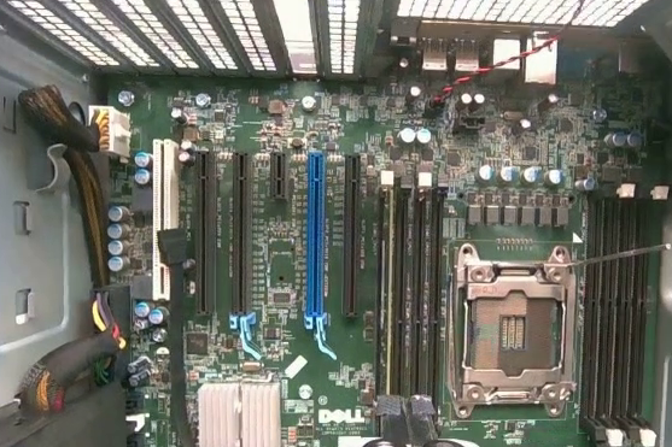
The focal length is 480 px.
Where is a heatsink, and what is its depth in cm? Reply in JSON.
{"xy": [239, 415], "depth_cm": 26.5}
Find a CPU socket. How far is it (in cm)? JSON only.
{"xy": [513, 307], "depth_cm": 27.7}
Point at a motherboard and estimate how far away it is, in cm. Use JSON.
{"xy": [392, 235], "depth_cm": 27.0}
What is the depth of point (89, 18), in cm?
19.3
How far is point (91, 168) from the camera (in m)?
0.24
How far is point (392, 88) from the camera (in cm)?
27.0
